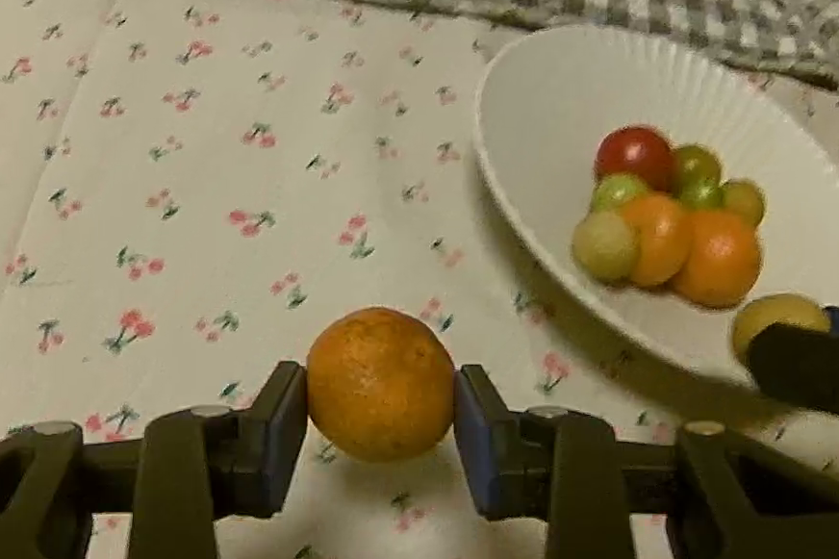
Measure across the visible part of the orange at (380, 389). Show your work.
Real span ≈ 3.5 cm
Endpoints: (380, 306), (380, 463)
Apparent span = 463 - 306 = 157 px
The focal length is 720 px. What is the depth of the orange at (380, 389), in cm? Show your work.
Distance = focal length · real span / apparent span = 720 · 3.5 / 157 = 16.1 cm
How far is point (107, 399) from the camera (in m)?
0.21
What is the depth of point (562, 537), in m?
0.07
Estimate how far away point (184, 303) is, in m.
0.24
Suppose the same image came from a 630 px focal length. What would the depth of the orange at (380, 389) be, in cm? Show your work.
Distance = focal length · real span / apparent span = 630 · 3.5 / 157 = 14.0 cm
